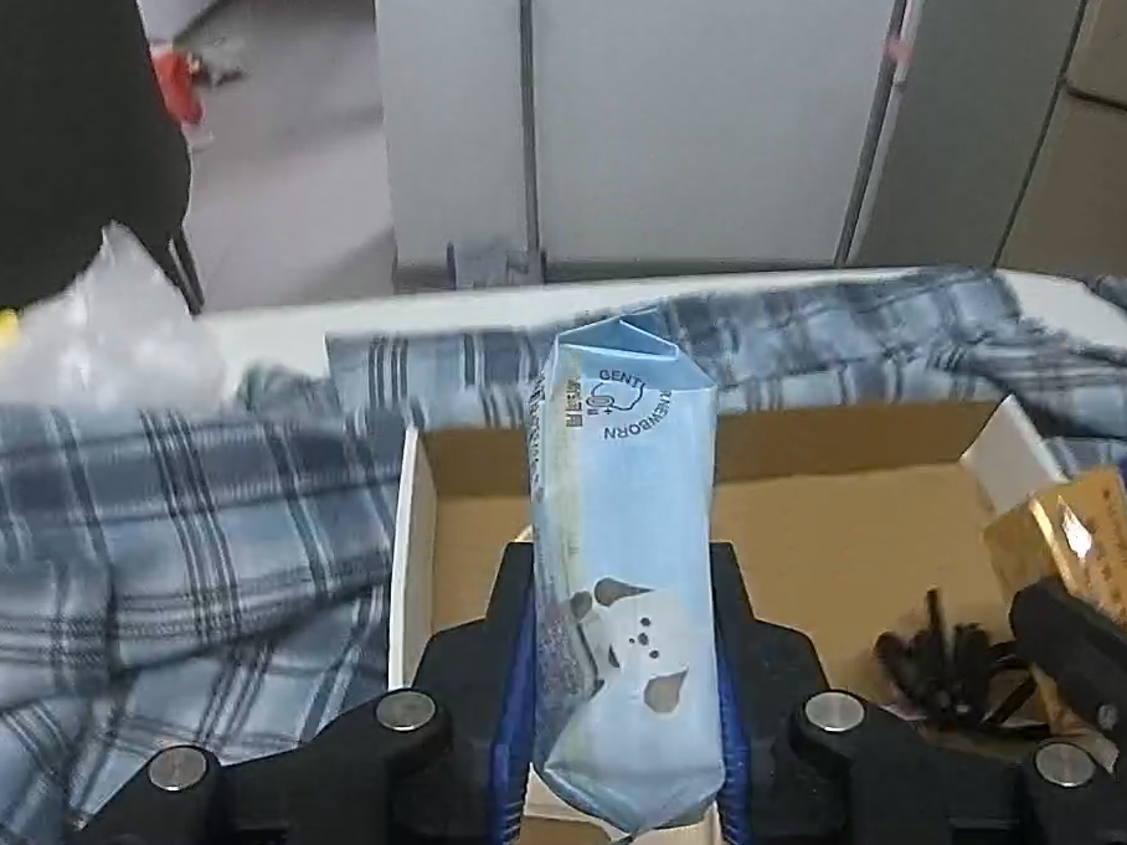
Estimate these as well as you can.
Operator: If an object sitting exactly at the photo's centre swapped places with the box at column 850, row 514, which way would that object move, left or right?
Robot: right
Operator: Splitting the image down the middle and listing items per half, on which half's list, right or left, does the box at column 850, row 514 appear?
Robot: right
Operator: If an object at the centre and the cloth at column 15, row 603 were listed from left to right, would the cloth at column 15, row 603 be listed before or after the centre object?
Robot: before
